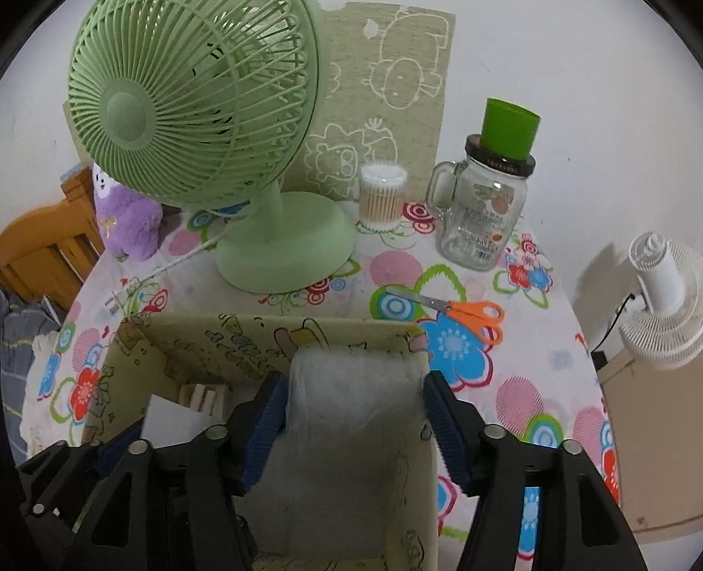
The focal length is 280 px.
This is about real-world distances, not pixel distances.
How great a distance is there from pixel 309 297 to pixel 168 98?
21.9cm

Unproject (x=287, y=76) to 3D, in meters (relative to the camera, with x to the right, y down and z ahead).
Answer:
(-0.032, -0.106, 0.110)

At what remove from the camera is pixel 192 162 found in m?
0.137

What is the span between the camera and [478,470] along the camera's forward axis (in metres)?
0.057

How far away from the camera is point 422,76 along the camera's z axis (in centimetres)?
26.4

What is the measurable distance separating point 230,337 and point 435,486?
0.438ft

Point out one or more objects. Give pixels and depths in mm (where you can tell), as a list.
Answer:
- clear plastic case (351, 431)
- green desk fan (196, 108): 106 mm
- glass jar (488, 217)

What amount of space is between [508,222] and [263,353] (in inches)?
9.76

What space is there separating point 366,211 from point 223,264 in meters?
0.183

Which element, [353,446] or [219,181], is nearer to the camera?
[353,446]

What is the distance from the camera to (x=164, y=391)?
170mm

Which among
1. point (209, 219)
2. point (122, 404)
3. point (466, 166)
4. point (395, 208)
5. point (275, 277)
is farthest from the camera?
point (209, 219)

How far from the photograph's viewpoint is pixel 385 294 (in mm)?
282

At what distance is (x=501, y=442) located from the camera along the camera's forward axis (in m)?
0.062

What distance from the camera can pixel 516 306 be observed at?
27.2 centimetres

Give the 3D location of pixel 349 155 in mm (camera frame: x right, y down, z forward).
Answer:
(-3, -178, 353)

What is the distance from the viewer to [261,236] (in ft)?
1.000

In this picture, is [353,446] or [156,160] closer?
[353,446]
